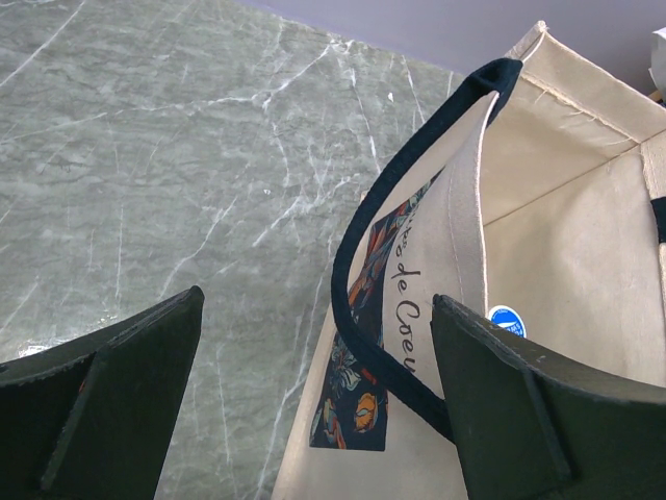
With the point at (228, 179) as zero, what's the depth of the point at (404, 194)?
Roughly -0.155 meters.
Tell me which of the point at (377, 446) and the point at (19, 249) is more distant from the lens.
The point at (19, 249), I'd say.
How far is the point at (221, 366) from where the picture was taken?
About 0.363 meters from the camera.
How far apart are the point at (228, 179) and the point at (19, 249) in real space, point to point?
Best guess: 0.193 meters.
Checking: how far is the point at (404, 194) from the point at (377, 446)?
It's about 0.159 meters.
